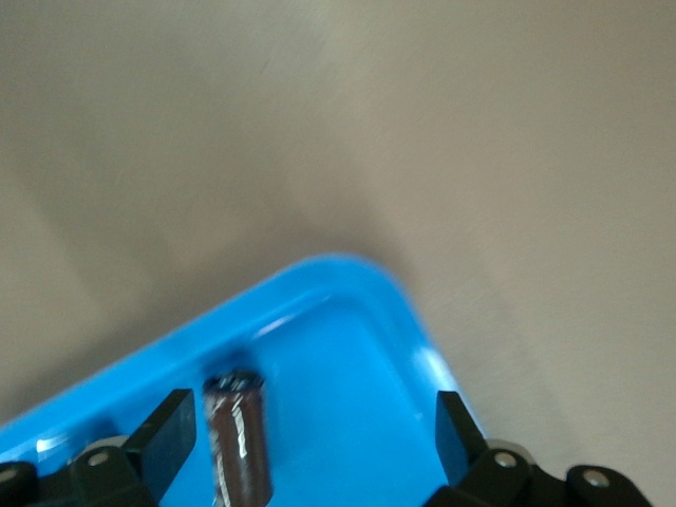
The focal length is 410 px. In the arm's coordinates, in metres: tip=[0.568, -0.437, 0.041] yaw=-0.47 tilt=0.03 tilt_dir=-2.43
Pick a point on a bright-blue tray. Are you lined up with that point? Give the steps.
Bright-blue tray: at (351, 367)
Where the gripper would land: (322, 368)
Error right in the image: about 0.015 m
Error up in the image: about 0.001 m
Image right, in the arm's axes = (cos(yaw), sin(yaw)) = (cos(-0.47), sin(-0.47)) = (0.892, -0.453)
Image up, in the arm's axes = (-sin(yaw), cos(yaw)) = (0.453, 0.892)
Move = error right * image right + error up * image up = 0.015 * (0.892, -0.453) + 0.001 * (0.453, 0.892) = (0.014, -0.006) m
Target = tip + move = (0.568, -0.437) + (0.014, -0.006) = (0.582, -0.443) m
Distance to move = sqrt(0.014^2 + (-0.006)^2) = 0.015 m
Lined up (within 0.02 m)? 0.015 < 0.02, so yes
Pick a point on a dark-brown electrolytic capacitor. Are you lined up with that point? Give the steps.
Dark-brown electrolytic capacitor: at (233, 395)
Where the gripper would land: (322, 368)
Error right in the image: about -0.040 m
Error up in the image: about -0.003 m
Image right, in the arm's axes = (cos(yaw), sin(yaw)) = (cos(-0.47), sin(-0.47)) = (0.892, -0.453)
Image up, in the arm's axes = (-sin(yaw), cos(yaw)) = (0.453, 0.892)
Move = error right * image right + error up * image up = -0.040 * (0.892, -0.453) + (-0.003) * (0.453, 0.892) = (-0.037, 0.015) m
Target = tip + move = (0.568, -0.437) + (-0.037, 0.015) = (0.531, -0.422) m
Distance to move = sqrt((-0.037)^2 + 0.015^2) = 0.040 m
Lined up (within 0.02 m)? 0.040 >= 0.02, so no
